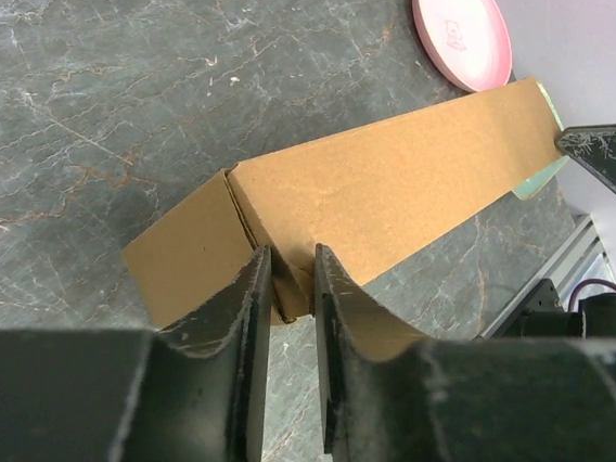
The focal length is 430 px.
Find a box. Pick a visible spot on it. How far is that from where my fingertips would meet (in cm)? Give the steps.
Where the fingertips would meet: at (293, 256), depth ≈ 14.9 cm
Box: at (372, 191), depth ≈ 18.6 cm
Forward = object depth - fingertip depth = 18.6 - 14.9 = 3.7 cm
Right of the fingertips ≈ 3.4 cm
Down from the fingertips ≈ -2.4 cm
Straight-line distance = √(forward² + right² + down²) = √(3.7² + 3.4² + (-2.4)²) = 5.6 cm
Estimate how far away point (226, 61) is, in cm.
37.4
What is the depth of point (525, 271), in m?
0.57
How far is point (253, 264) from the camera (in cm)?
12.7
